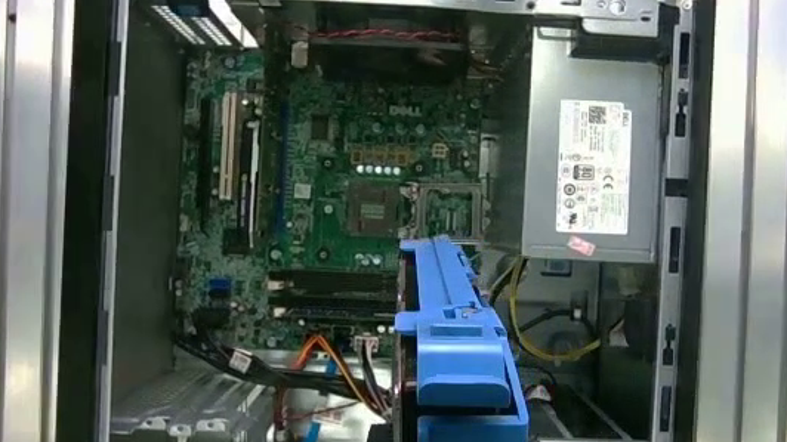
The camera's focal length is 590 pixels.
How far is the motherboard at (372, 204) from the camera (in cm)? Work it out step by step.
Real span ≈ 24.6 cm
Endpoints: (181, 196), (484, 209)
Span in the image = sqrt((484 - 181)^2 + (209 - 196)^2) = 303 px
Distance = focal length * real span / span in the image = 590 * 24.6 / 303 = 47.9 cm
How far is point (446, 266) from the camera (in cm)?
17.8
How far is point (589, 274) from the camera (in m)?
0.50
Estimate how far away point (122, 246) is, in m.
0.34
